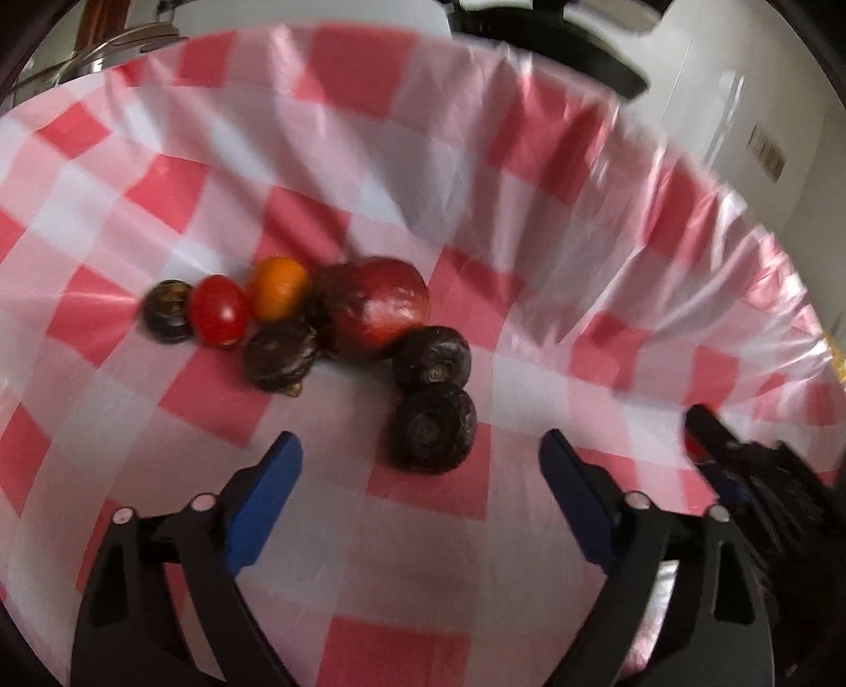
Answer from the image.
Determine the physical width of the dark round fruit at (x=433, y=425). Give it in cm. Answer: About 3.8 cm.
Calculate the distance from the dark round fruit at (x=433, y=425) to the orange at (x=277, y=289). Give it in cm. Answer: It's about 10.8 cm.
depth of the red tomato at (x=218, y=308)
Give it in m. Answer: Close to 0.145 m.
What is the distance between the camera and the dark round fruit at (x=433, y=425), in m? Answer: I'd say 0.143 m.
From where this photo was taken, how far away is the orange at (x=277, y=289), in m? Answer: Around 0.162 m.
